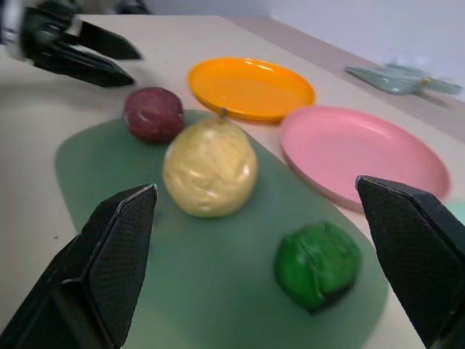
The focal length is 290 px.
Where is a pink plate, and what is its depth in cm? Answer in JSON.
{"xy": [333, 145], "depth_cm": 35.9}
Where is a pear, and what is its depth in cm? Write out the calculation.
Location: (211, 169)
Opposite edges: (167, 191), (252, 148)
Apparent span = √((252 - 167)² + (191 - 148)²) = 95 px
True span ≈ 7.1 cm
Distance from the camera = focal length × true span / apparent span = 290 × 7.1 / 95 = 21.7 cm
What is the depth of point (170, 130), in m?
0.29
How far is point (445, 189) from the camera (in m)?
0.29
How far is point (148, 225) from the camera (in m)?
0.09
